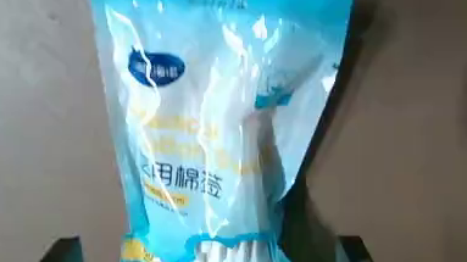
How far are you from the swabs near (x=215, y=124)? Measure from the fingertips.
45 millimeters

